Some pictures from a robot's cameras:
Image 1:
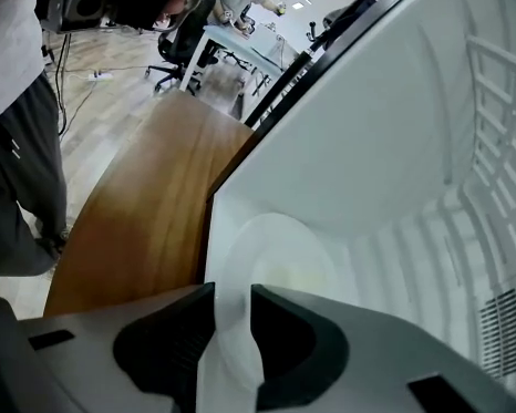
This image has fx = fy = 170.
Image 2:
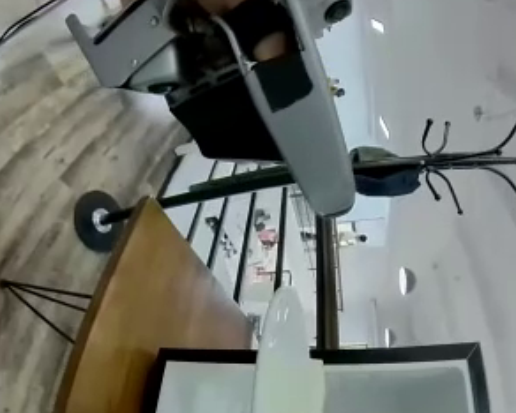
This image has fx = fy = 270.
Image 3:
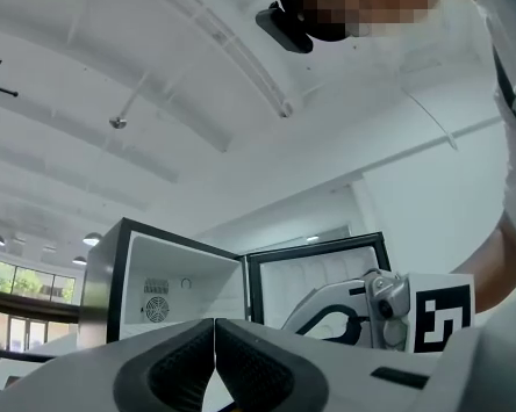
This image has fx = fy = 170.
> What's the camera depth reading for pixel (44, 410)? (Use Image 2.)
I'd say 28.2 in.
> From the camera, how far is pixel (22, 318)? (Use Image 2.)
The camera is 31.6 in from pixel (22, 318).
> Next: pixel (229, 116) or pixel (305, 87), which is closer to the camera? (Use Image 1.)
Pretty sure it's pixel (305, 87).
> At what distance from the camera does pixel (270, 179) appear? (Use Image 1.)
Somewhere near 5.8 in.
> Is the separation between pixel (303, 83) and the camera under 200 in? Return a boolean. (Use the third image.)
True
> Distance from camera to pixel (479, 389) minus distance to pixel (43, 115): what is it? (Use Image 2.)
-35.4 in, approximately.
